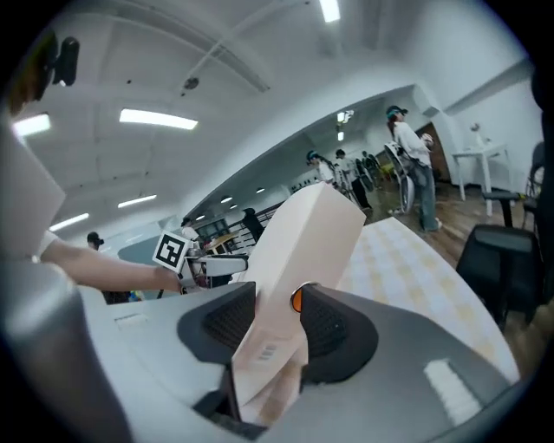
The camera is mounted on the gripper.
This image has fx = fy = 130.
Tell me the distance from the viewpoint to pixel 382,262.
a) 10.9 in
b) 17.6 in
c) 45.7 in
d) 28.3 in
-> a
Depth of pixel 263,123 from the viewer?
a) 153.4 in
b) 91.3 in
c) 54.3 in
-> b
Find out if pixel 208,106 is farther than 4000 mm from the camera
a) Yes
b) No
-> b
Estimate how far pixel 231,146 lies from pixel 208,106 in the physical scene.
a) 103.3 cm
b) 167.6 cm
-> a
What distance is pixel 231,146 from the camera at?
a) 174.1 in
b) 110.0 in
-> b
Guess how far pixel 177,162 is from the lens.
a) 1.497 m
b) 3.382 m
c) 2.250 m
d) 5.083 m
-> b
